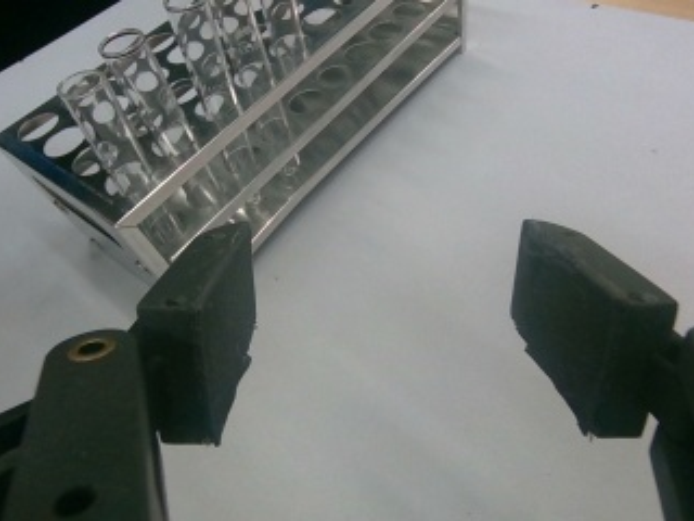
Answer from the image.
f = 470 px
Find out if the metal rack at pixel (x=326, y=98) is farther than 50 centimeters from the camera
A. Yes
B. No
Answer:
B
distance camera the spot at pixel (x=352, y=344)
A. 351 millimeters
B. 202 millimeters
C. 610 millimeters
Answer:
B
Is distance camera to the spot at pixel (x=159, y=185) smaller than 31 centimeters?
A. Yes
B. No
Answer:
A
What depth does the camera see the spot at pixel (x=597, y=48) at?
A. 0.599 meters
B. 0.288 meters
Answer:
B
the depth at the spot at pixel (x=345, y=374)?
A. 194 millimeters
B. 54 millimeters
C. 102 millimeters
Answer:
A
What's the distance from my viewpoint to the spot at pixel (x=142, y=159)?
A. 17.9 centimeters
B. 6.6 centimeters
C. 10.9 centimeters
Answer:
A
